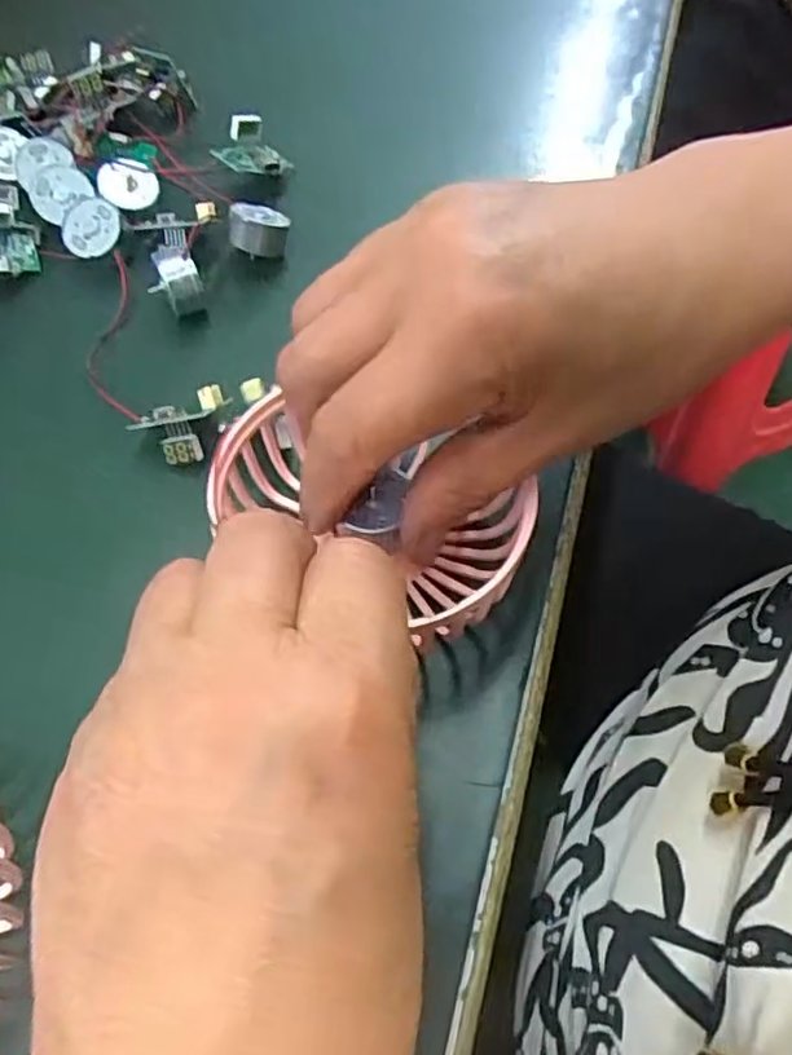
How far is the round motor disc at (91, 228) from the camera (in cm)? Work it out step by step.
Edge pixels: (93, 196), (93, 259)
Physical size ~ 2.4 cm
Size in the image = 259 - 196 = 63 px
Focal length ~ 790 px
Depth = focal length * physical size / size in the image = 790 * 2.4 / 63 = 30.1 cm
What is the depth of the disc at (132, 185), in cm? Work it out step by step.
Edge pixels: (96, 185), (159, 185)
Physical size ~ 2.5 cm
Size in the image = 159 - 96 = 63 px
Depth = focal length * physical size / size in the image = 790 * 2.5 / 63 = 31.3 cm
